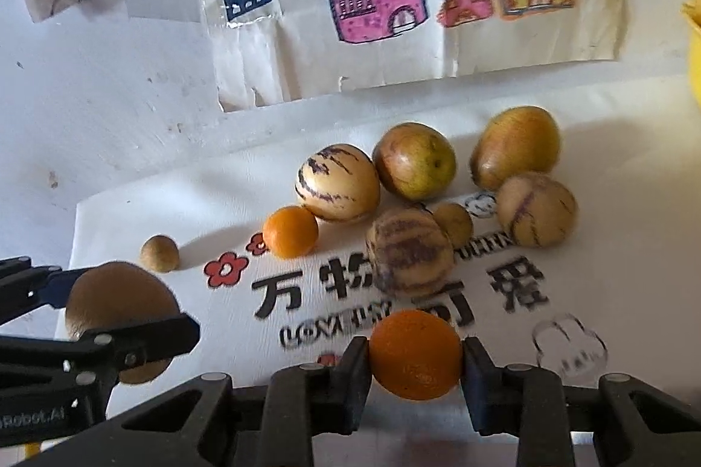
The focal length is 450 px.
more distant of the small orange at (415, 349) / the small tan round fruit at (536, 207):
small tan round fruit
width of the small tan round fruit at (536, 207) in scene (inches):
2.0
camera-to-small brown fruit at (462, 224) distance (inches):
10.7
